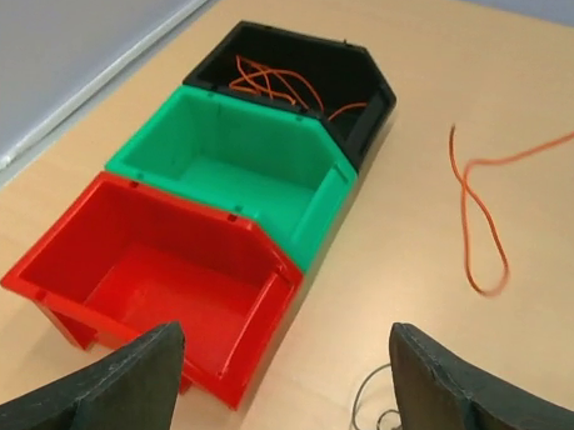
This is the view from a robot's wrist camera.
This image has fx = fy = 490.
Looking through the camera, the black bin seen at (342, 70) is about forty-nine centimetres away.
The green bin seen at (260, 164) is located thirty-five centimetres from the end effector's fingertips.
Relative to the gripper, the black bin seen at (342, 70) is on the right.
